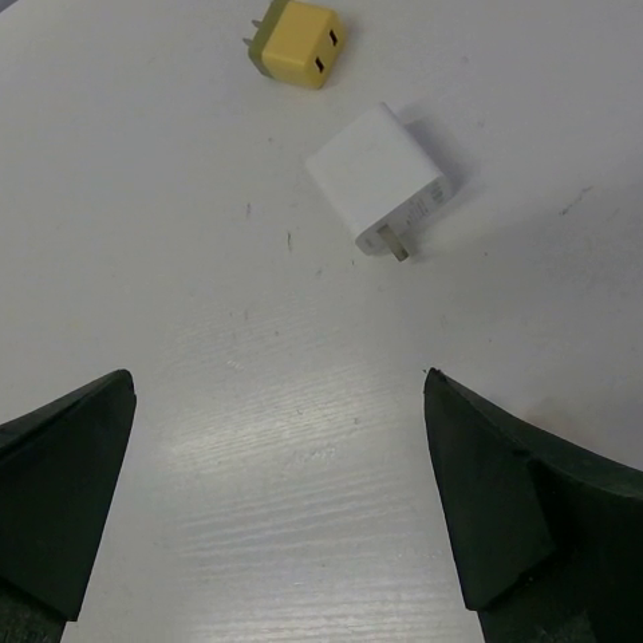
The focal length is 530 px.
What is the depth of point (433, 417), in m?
0.137
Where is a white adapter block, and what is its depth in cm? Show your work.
Pixel: (378, 176)
Edges: (338, 134), (416, 228)
Apparent size = √((416 − 338)² + (228 − 134)²) = 122 px
True size ≈ 6.4 cm
Depth = focal length × true size ÷ apparent size = 530 × 6.4 ÷ 122 = 27.8 cm
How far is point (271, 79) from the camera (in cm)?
33.6
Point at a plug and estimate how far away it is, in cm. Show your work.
Pixel: (304, 40)
Edges: (256, 30), (338, 55)
Apparent size = √((338 − 256)² + (55 − 30)²) = 86 px
True size ≈ 5.1 cm
Depth = focal length × true size ÷ apparent size = 530 × 5.1 ÷ 86 = 31.4 cm
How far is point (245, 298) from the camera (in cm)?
31.4
